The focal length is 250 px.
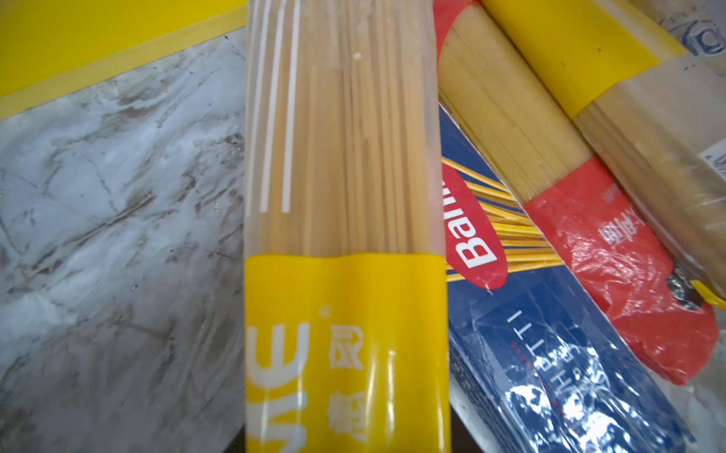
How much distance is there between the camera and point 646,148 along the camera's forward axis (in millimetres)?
123

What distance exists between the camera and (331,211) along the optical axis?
0.07 m

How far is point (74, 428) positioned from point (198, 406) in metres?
0.07

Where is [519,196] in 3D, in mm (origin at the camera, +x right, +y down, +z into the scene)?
(90, -22, 142)

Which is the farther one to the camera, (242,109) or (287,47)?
(242,109)

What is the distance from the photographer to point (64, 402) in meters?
0.14

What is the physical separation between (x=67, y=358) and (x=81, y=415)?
0.03 metres

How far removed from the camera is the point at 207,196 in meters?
0.16

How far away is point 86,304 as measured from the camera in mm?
148

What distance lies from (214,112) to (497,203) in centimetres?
18.9

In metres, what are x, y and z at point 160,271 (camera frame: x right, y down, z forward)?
(-0.119, 0.019, 0.153)

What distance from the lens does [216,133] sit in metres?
0.17

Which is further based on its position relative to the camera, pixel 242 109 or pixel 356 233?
pixel 242 109

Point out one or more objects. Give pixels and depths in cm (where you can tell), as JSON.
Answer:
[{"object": "clear bag", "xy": [345, 157]}, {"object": "Barilla box", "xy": [550, 353], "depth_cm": 11.7}]

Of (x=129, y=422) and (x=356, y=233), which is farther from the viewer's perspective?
(x=129, y=422)

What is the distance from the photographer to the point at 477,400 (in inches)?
4.82

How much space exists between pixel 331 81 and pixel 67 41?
0.749 feet

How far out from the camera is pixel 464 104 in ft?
0.49
